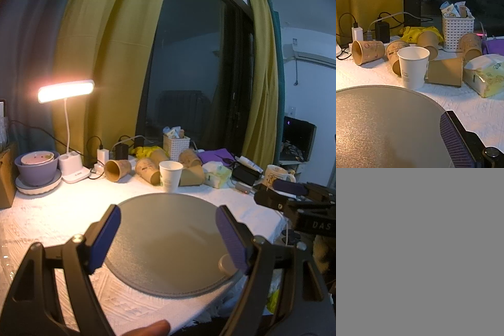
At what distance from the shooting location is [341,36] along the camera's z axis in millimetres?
573

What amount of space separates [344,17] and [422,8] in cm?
29.5

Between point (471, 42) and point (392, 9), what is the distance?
28.2 centimetres

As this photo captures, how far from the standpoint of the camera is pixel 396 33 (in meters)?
0.665

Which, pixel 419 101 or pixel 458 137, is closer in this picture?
pixel 458 137

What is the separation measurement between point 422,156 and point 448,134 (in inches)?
7.37

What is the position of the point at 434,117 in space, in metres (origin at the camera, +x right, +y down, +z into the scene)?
(0.028, 0.063, 0.355)

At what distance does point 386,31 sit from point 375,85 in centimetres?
23.1

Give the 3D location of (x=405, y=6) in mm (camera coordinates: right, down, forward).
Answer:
(-47, -273, 637)

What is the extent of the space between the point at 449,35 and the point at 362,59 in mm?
284

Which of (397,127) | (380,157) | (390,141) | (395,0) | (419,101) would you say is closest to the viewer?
(380,157)

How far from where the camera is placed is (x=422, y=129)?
0.328m

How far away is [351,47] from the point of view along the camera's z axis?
584 mm

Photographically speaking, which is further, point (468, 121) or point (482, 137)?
point (468, 121)

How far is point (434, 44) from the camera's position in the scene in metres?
0.551

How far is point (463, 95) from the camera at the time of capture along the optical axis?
42.2 cm

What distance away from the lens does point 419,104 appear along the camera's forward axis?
0.387 meters

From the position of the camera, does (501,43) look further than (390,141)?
Yes

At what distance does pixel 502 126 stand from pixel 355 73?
38.3cm

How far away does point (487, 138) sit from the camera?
31.2 cm

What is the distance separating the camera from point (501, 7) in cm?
85.1

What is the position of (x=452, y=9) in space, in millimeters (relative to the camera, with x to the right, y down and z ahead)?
(112, -235, 576)

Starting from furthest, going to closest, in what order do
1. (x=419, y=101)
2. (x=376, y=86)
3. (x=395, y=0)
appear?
(x=395, y=0) > (x=376, y=86) > (x=419, y=101)
